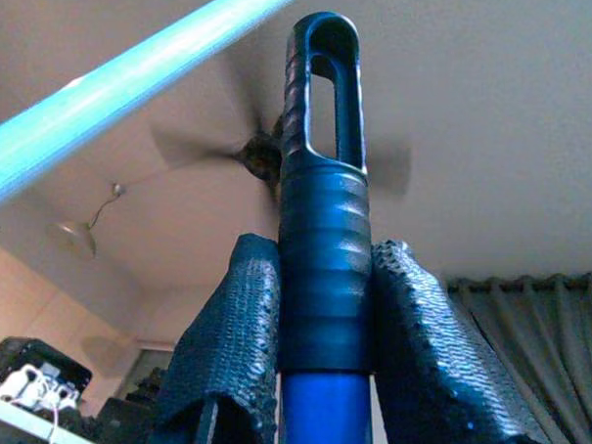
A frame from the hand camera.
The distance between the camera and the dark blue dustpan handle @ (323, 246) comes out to 0.083 m.
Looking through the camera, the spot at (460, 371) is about 0.056 m away.
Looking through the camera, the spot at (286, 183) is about 0.109 m away.
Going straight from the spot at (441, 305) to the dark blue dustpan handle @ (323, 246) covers 0.026 m.
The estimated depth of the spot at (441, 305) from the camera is 0.068 m.
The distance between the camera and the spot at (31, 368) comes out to 1.113 m.
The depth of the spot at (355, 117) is 0.104 m.
